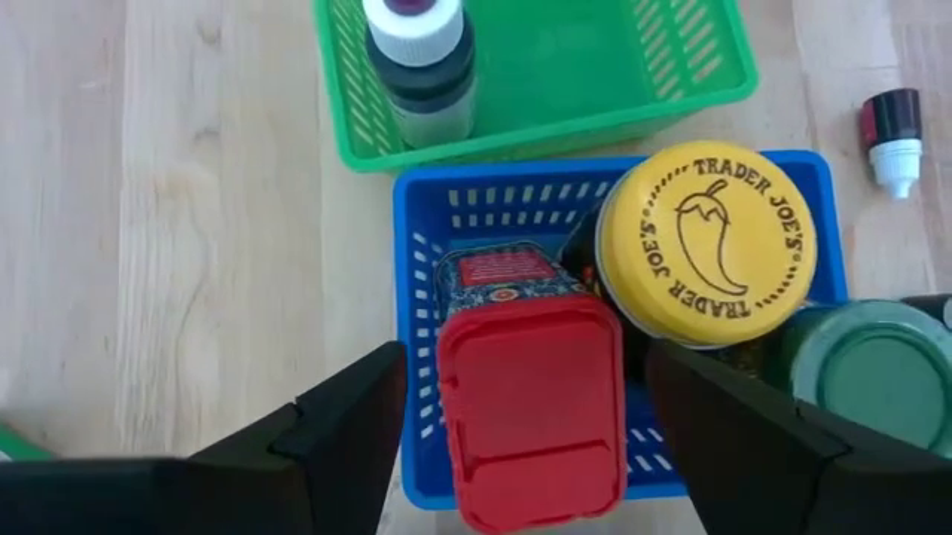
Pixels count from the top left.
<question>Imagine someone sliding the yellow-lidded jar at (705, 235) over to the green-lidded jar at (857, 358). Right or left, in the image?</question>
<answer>right</answer>
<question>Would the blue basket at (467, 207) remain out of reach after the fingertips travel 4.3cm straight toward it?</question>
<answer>yes</answer>
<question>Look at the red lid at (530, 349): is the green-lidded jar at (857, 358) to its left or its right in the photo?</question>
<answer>right</answer>
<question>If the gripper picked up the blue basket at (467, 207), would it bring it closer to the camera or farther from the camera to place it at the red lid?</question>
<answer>closer</answer>
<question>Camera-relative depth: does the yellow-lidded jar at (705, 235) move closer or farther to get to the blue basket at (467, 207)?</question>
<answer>farther</answer>
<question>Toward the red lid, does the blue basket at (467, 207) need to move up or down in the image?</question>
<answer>down</answer>
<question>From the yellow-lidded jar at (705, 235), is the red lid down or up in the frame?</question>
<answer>down</answer>
